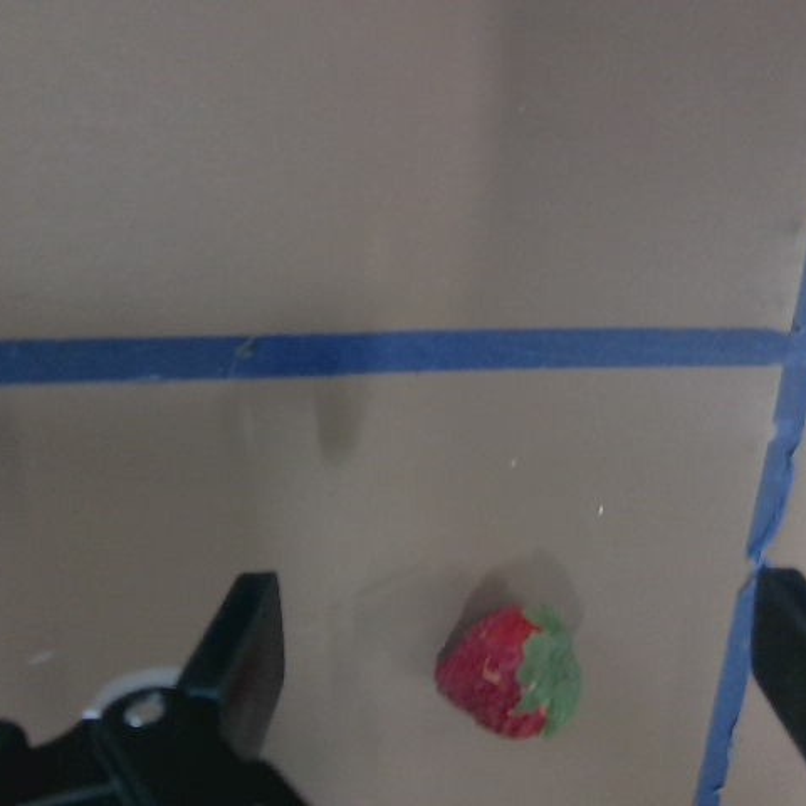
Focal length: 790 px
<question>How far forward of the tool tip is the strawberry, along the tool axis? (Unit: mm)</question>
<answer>21 millimeters</answer>
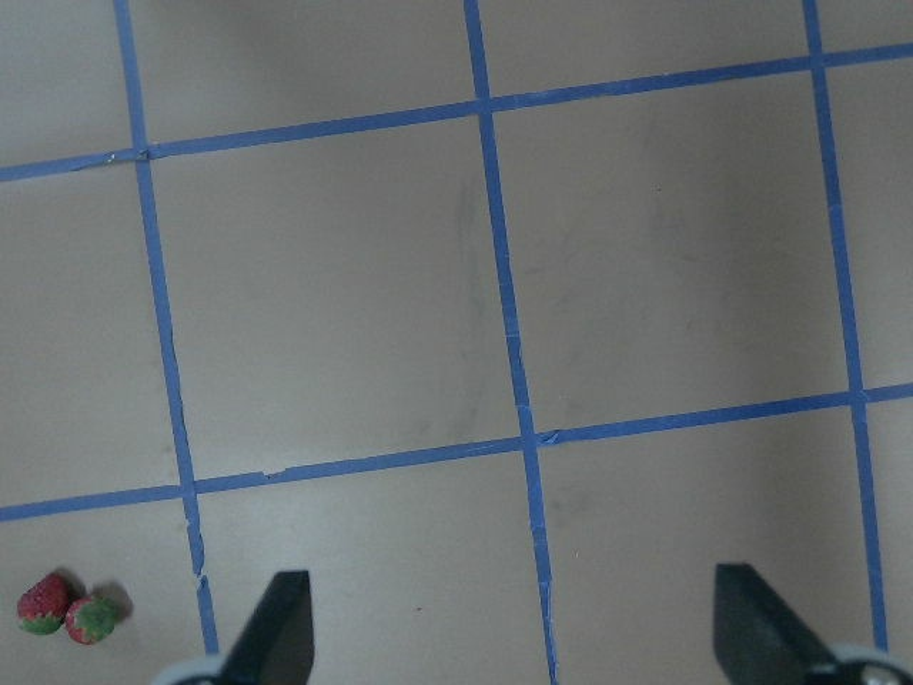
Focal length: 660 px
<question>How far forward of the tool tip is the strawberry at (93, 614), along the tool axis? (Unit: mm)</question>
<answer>272 millimeters</answer>
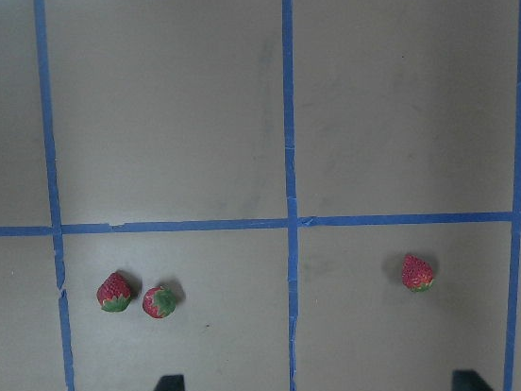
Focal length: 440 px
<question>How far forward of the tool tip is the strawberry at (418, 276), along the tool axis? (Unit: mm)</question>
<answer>278 millimeters</answer>
